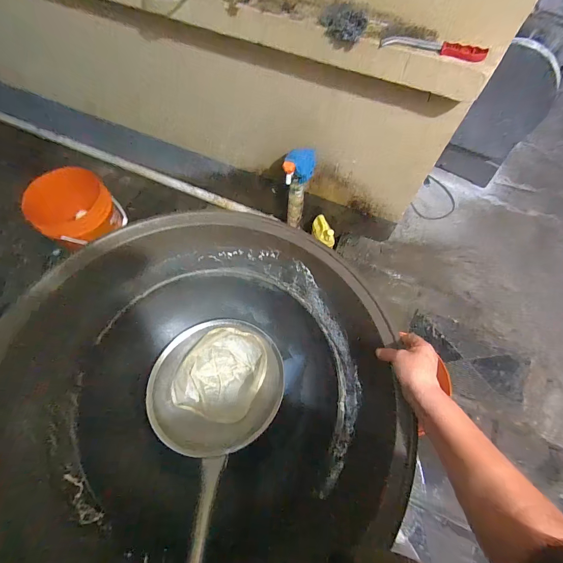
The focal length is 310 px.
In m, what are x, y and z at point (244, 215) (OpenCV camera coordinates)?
(-0.077, -0.137, 0.636)

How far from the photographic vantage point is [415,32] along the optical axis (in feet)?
2.34

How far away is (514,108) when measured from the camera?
1.35 metres

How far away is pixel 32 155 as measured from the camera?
1777 millimetres

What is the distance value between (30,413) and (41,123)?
1.88 meters

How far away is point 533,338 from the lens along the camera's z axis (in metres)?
1.29

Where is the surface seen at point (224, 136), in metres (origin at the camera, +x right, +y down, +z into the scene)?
(-0.246, -0.630, 1.328)

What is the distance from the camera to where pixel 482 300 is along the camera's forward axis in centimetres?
140.6

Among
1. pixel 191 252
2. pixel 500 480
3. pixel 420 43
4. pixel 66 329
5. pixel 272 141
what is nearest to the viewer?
pixel 500 480

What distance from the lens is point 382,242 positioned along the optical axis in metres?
1.41

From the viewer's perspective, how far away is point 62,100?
163.7cm

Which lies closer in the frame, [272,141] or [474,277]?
[272,141]

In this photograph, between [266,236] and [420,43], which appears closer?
[266,236]

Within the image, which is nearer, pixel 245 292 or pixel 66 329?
pixel 66 329

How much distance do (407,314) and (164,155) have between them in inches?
58.39

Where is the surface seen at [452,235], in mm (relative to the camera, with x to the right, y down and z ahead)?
(795, -211, 1421)

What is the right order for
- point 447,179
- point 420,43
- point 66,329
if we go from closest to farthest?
point 66,329 < point 420,43 < point 447,179

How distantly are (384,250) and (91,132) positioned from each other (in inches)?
67.13

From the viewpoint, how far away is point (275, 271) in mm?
668

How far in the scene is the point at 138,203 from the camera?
5.897 ft

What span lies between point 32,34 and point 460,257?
2.25 metres

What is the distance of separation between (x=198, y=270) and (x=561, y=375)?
149.1 cm

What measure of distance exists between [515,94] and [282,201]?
1.10m
